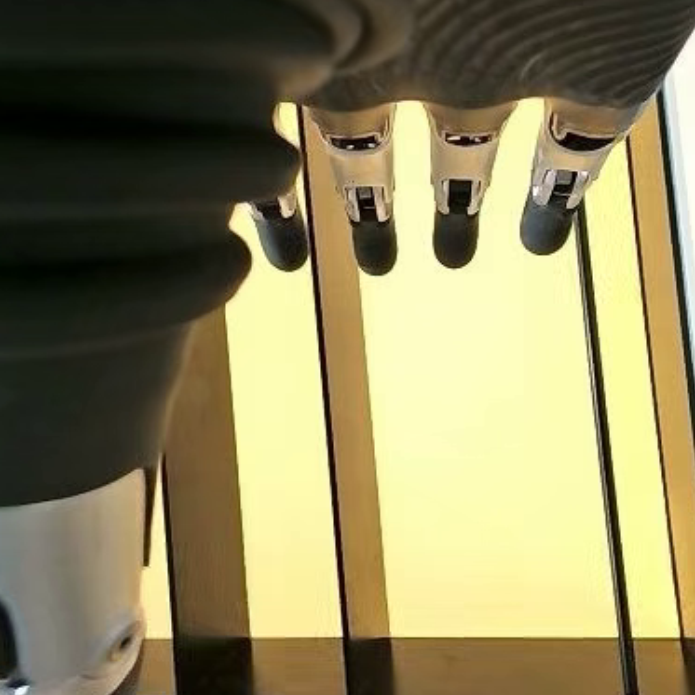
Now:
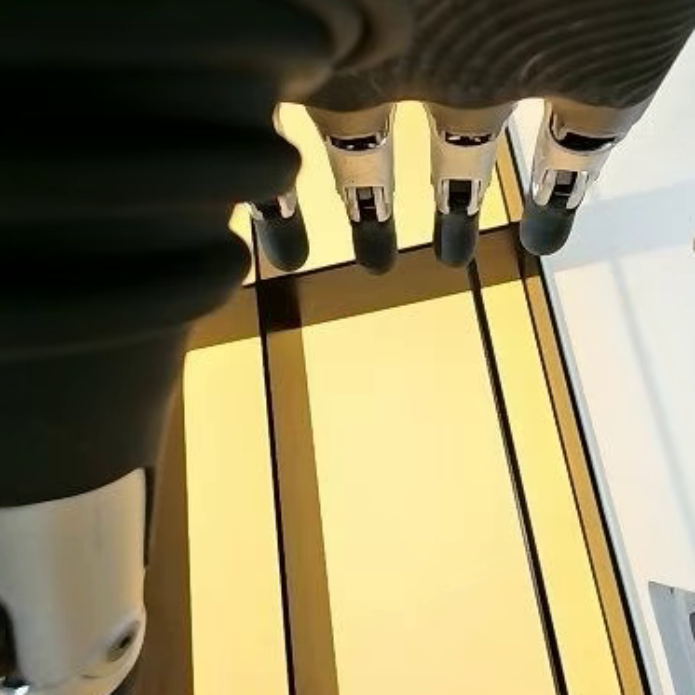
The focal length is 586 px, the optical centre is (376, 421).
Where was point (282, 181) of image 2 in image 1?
on the gripper
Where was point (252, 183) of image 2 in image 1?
on the gripper
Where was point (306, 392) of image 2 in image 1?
hidden
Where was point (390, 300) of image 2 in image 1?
hidden
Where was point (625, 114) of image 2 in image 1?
on the gripper
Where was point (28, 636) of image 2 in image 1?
on the gripper
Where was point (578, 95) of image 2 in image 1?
on the gripper
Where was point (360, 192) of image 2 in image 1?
on the gripper
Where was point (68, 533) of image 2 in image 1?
on the gripper
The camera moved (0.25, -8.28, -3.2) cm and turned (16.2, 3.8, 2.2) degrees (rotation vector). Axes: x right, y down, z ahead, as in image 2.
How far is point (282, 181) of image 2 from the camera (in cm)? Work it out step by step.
Match in image 1: it moves with the camera, so can't triangulate
Depth: about 6.5 cm
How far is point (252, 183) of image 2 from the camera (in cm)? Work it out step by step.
Match in image 1: it moves with the camera, so can't triangulate
Depth: about 6.2 cm
